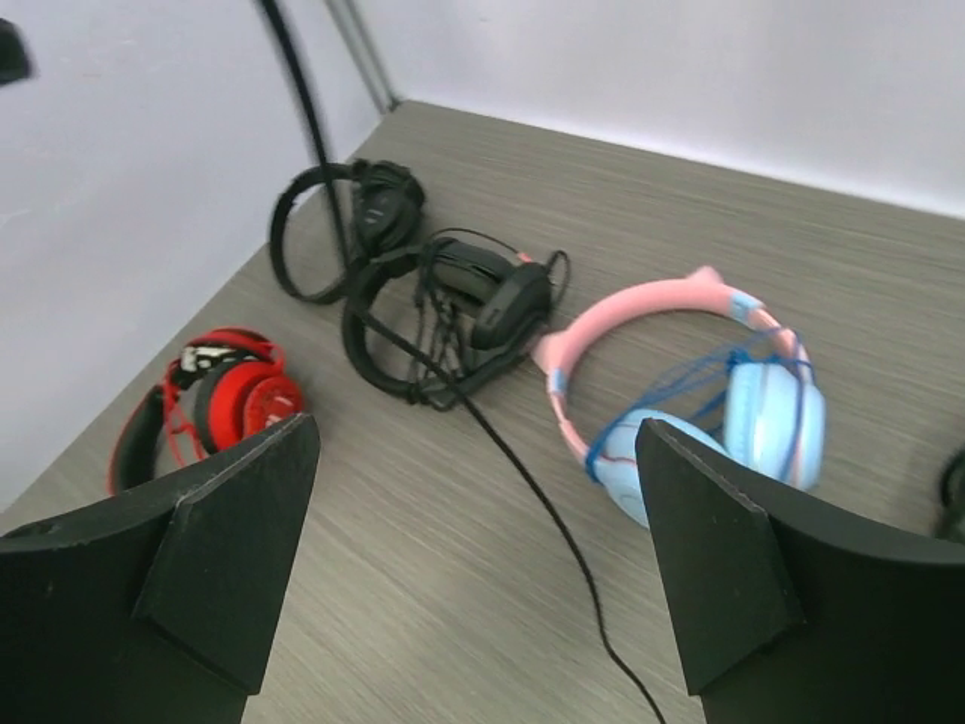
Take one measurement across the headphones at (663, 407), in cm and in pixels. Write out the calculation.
True size ≈ 17.0 cm
Edges: (566, 442), (807, 356)
Apparent size = √((807 - 566)² + (442 - 356)²) = 256 px
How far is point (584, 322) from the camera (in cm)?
48.0
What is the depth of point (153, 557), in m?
0.077
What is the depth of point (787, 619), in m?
0.076
